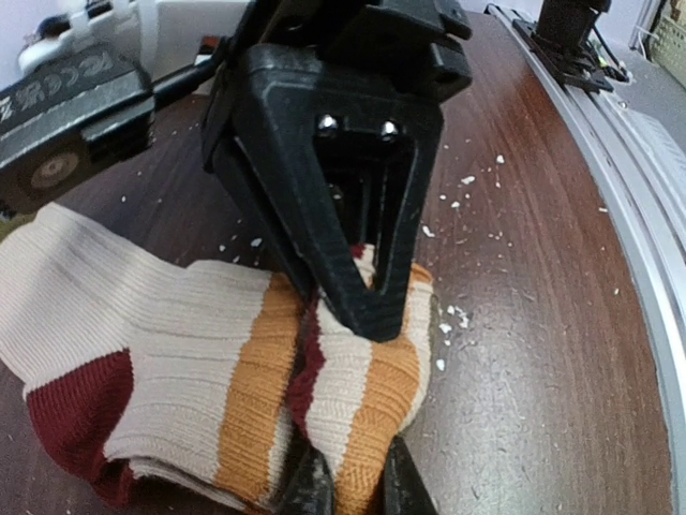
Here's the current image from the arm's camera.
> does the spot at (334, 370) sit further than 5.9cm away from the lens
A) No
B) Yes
B
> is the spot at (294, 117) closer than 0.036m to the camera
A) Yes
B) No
B
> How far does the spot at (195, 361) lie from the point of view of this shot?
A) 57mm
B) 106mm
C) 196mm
B
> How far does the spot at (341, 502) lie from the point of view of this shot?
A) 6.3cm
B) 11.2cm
A
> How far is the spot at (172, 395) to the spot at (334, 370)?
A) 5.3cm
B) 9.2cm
A
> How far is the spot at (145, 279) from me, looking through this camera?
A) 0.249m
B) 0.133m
B
